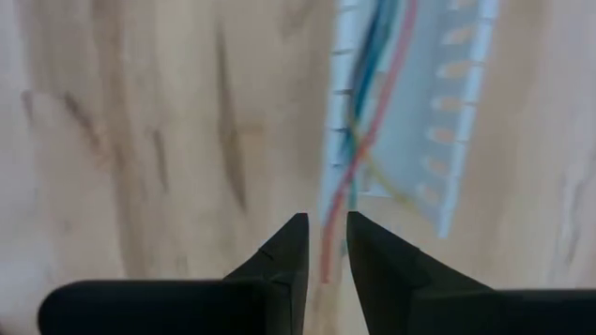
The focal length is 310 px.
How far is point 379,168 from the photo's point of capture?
16.4cm

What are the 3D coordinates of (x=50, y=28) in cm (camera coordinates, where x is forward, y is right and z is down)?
(15.2, -12.4, -7.0)

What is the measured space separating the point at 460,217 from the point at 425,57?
8.9cm

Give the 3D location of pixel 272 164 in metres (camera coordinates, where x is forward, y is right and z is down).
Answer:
(0.166, -0.014, -0.002)

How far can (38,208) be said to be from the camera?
17.6cm

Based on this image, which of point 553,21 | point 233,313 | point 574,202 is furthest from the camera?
point 574,202

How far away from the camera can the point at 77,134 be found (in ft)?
0.54

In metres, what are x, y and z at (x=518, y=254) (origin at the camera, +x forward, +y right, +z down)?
(0.174, 0.128, 0.051)

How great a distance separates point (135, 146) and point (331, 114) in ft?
0.35

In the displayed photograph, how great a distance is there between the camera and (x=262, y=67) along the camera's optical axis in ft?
0.50

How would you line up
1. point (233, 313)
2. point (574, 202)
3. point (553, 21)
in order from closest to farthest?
point (233, 313) → point (553, 21) → point (574, 202)

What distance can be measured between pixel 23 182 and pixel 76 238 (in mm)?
42

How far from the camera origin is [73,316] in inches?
1.44

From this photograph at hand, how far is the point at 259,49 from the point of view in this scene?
0.497ft

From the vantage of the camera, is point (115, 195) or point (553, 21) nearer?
point (553, 21)

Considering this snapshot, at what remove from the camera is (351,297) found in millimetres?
184

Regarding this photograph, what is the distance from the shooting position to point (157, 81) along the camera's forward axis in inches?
6.17

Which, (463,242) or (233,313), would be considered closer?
(233,313)

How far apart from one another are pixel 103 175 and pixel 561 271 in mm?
270

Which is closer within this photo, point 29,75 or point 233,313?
point 233,313

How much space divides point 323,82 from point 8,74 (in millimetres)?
163

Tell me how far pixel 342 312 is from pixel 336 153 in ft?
0.33

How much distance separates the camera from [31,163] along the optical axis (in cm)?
17.0
